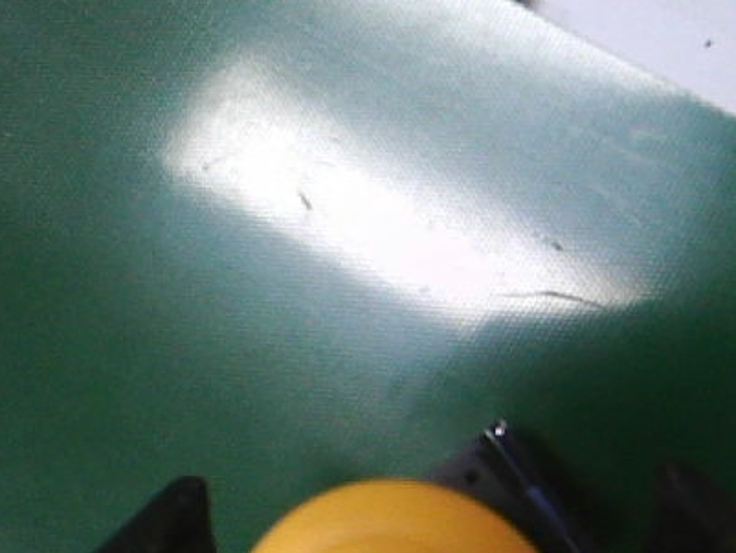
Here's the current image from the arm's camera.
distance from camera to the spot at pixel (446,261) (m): 0.169
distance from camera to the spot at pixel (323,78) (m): 0.178
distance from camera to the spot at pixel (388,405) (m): 0.168
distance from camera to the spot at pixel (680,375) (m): 0.157
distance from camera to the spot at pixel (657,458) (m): 0.157
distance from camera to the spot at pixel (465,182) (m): 0.169
